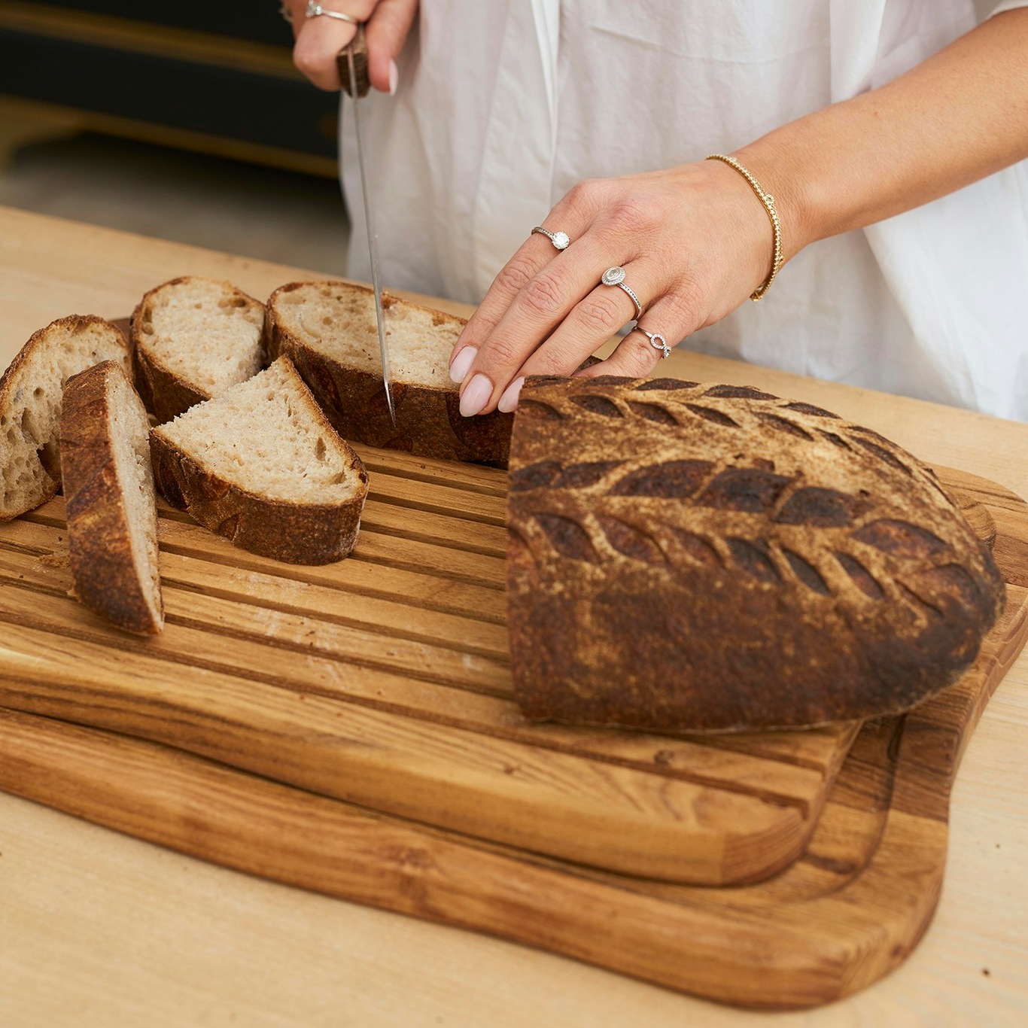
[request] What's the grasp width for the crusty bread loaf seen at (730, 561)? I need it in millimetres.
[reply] 116 mm.
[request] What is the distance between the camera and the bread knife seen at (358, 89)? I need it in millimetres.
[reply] 747 mm.
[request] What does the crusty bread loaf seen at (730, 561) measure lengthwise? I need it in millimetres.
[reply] 169 mm.
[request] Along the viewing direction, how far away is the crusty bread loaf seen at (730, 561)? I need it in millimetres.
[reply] 551 mm.
